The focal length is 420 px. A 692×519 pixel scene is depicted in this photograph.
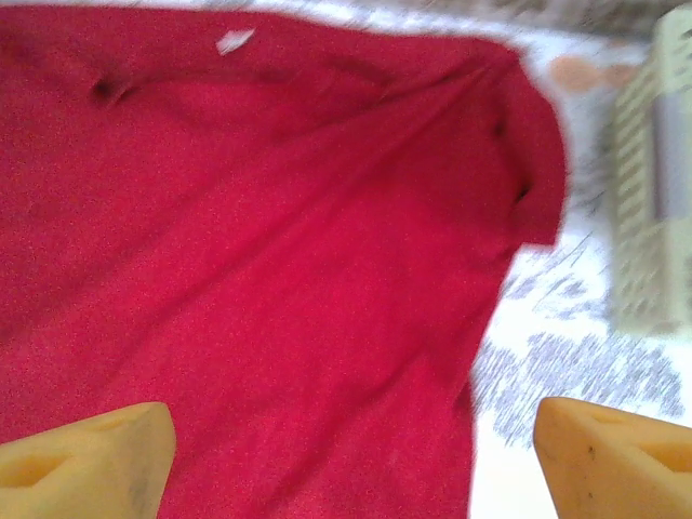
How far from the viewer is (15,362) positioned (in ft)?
0.937

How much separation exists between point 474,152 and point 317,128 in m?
0.119

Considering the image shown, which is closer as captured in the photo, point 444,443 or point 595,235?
point 444,443

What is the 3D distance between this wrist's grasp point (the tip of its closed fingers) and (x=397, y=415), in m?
0.194

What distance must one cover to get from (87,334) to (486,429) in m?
0.279

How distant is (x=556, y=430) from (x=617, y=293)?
0.244 metres

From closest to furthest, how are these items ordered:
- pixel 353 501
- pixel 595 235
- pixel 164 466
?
1. pixel 164 466
2. pixel 353 501
3. pixel 595 235

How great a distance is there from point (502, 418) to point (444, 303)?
0.084m

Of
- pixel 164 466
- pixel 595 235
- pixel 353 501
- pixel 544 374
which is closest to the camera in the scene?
pixel 164 466

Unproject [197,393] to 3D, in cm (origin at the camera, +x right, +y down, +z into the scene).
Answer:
(-10.1, 8.9, 27.9)

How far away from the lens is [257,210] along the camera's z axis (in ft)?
1.021

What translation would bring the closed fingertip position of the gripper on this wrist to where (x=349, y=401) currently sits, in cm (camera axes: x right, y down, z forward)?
(-0.1, 5.8, 18.3)

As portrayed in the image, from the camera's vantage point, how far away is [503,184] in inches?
11.40

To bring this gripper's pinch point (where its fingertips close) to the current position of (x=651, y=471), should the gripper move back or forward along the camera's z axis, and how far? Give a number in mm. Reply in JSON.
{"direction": "back", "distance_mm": 32}

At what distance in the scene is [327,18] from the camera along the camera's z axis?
0.370 m

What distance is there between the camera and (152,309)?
295 mm

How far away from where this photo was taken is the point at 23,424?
10.86 inches

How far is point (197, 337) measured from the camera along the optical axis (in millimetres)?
288

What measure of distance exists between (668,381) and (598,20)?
1.006 ft

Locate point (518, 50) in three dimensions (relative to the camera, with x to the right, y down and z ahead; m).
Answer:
(0.138, -0.171, 0.342)

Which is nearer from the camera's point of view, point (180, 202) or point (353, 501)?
point (353, 501)

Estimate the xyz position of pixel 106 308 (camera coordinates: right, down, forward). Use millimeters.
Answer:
(-171, 35, 296)

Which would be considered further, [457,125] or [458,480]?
[457,125]

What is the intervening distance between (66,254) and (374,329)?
23.3 centimetres

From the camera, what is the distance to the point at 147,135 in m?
0.337

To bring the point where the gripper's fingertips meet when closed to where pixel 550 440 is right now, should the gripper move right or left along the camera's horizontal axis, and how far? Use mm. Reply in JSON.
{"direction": "right", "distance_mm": 41}

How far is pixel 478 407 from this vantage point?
0.919 ft
